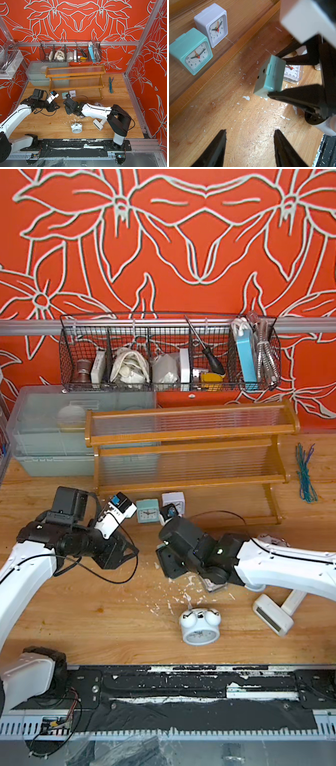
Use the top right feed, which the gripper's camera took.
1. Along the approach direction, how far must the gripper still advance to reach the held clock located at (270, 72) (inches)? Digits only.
3.4
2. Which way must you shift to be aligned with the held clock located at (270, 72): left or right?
right
